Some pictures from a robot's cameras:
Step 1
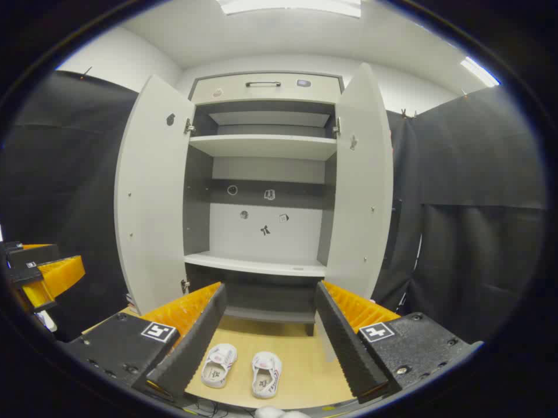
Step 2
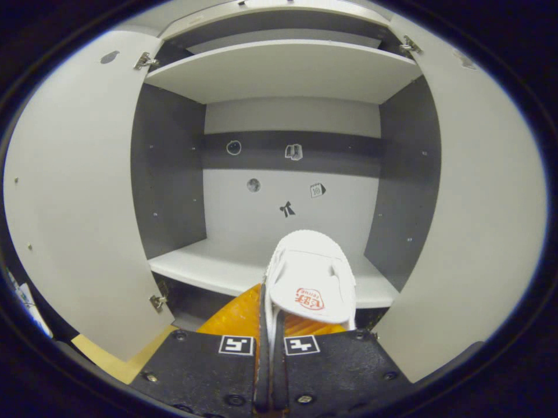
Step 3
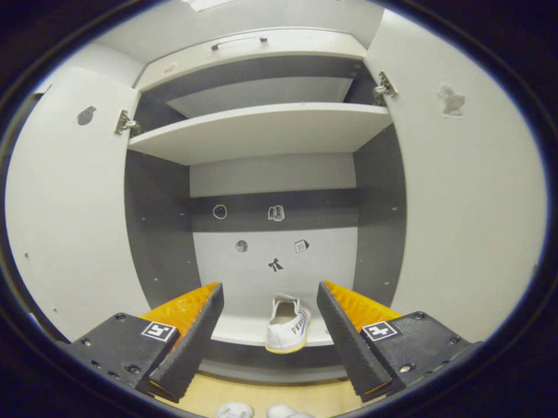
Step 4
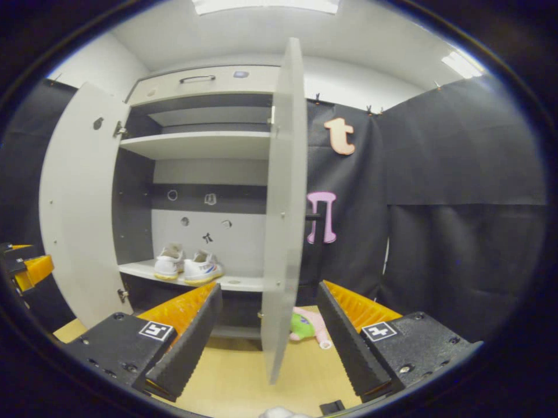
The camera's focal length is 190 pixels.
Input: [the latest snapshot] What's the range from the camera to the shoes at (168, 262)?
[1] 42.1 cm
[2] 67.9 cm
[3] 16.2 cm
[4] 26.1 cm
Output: 1
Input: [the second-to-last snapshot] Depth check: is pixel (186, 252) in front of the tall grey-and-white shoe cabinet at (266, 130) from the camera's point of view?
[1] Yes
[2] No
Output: 2
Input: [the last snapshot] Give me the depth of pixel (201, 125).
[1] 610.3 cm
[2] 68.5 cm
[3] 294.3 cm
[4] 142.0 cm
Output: 2
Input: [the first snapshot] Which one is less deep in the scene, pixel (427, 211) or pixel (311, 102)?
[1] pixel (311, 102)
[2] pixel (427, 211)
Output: 1
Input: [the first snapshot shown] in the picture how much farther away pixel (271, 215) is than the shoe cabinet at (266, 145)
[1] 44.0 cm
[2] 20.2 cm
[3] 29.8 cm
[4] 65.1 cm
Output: 2
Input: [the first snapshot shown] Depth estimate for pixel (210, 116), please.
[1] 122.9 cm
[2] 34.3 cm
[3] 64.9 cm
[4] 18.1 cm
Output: 3
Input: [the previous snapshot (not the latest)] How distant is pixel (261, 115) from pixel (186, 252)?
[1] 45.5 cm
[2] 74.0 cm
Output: 1
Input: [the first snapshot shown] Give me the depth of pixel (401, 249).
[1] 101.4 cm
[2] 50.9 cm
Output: 1
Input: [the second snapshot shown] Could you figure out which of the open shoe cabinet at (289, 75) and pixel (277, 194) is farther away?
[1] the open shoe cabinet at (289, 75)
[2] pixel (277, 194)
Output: 2
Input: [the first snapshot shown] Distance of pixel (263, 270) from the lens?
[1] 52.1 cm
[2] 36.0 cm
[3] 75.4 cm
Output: 1
